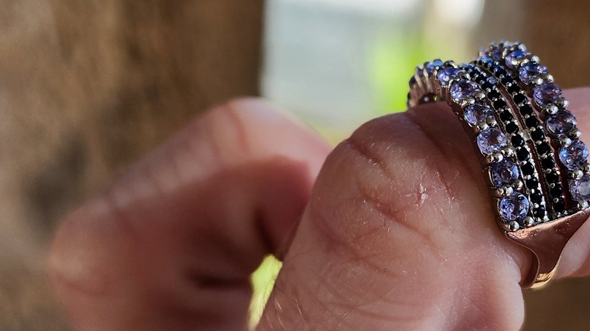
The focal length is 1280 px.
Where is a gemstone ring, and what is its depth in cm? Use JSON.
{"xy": [519, 146], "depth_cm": 11.8}
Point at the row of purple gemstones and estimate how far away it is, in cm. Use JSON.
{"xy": [550, 115], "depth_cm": 12.3}
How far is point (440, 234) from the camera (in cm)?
11.8
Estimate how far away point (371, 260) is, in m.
0.118
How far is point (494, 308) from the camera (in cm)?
12.4
